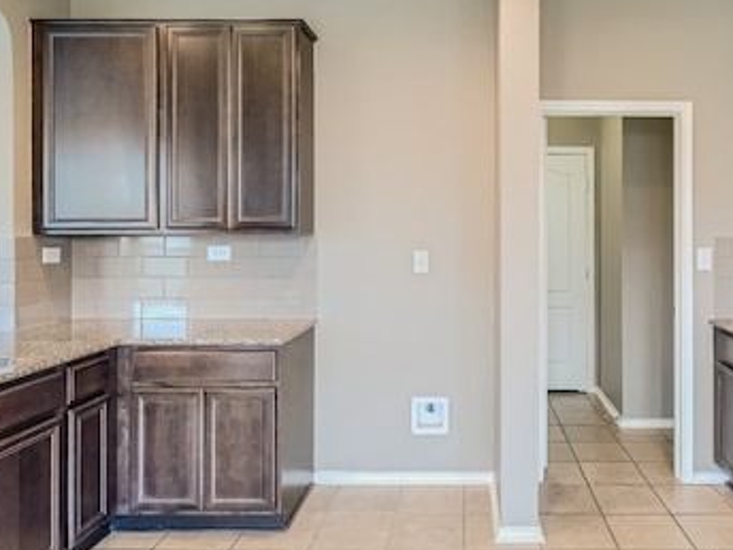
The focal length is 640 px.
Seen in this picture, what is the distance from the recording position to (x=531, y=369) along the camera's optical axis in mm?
2752

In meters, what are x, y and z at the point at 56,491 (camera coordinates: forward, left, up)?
(2.85, 1.19, -0.84)

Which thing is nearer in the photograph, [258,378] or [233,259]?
[258,378]

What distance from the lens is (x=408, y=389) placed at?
355 centimetres

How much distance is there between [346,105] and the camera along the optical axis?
11.5ft

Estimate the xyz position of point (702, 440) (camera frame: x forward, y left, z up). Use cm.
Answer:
(330, -184, -91)

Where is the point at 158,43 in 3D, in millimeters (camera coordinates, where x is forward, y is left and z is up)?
(3304, 993, 1147)

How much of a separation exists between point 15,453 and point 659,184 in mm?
3830

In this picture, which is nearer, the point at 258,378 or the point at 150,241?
the point at 258,378

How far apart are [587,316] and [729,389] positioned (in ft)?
7.51

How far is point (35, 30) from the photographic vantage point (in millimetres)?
3409

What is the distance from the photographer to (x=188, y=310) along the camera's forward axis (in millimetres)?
3718

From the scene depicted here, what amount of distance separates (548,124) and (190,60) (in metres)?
3.07

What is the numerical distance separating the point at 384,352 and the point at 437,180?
989 mm

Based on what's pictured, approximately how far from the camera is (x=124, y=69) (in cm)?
336

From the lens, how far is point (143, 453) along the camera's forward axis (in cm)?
320

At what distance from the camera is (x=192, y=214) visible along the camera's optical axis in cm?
336

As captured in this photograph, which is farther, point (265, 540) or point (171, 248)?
point (171, 248)

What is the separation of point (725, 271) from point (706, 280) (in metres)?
0.12

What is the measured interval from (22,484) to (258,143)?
169cm

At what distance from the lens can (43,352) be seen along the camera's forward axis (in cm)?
288
